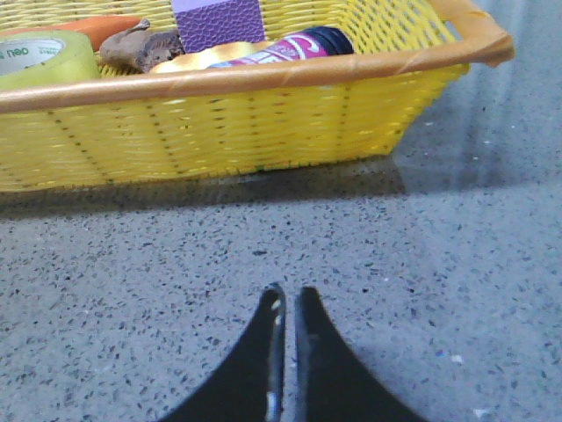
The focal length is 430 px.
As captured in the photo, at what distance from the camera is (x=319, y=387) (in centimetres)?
7.0

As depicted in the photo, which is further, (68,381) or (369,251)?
(369,251)

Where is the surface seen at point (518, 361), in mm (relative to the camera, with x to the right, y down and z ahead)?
(77, 52, 142)

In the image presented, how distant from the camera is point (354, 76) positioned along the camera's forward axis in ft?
0.518

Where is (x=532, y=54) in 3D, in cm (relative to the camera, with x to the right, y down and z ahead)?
(19.1, -11.3, 33.5)

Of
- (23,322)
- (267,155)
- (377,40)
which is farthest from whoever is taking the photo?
(377,40)

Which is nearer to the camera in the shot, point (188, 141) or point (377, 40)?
point (188, 141)

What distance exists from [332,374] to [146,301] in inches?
4.81

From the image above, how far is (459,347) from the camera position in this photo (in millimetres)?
148

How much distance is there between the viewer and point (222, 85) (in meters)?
0.162

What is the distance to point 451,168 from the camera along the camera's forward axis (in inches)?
8.98

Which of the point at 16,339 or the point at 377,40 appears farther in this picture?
the point at 377,40

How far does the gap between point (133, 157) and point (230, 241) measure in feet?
0.205

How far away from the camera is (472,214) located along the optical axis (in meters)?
0.198

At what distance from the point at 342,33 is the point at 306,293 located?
0.581ft

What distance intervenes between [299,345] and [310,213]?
12.6cm

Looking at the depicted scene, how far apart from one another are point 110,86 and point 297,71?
7.1 cm

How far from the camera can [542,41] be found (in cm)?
35.4

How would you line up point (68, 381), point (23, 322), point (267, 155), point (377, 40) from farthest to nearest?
point (377, 40) → point (267, 155) → point (23, 322) → point (68, 381)

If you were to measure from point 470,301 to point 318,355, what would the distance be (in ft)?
0.340

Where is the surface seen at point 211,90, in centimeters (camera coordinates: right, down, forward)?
(-2.8, -4.2, 16.3)

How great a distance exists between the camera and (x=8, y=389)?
15.1cm

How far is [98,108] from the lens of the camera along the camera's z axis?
6.84 inches
